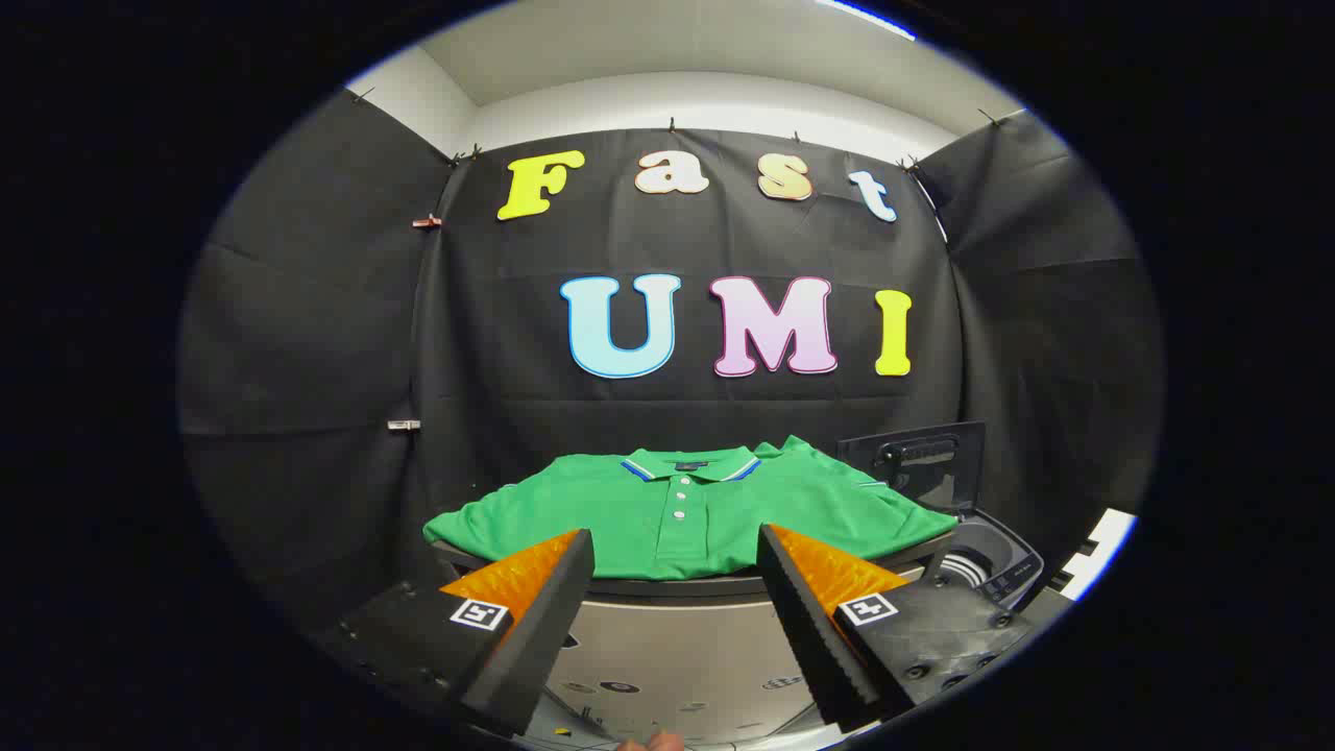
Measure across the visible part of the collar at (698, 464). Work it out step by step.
Actual size ≈ 15.6 cm
Opposite edges: (625, 466), (758, 463)
Size in pixels = √((758 - 625)² + (466 - 463)²) = 133 px
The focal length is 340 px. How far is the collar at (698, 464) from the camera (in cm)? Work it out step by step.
Depth = focal length · actual size / size in pixels = 340 · 15.6 / 133 = 39.9 cm
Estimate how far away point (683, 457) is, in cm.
44.5
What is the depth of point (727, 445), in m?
0.93
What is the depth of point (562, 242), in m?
0.88
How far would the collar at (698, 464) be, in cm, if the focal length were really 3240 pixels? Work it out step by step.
Depth = focal length · actual size / size in pixels = 3240 · 15.6 / 133 = 380.0 cm
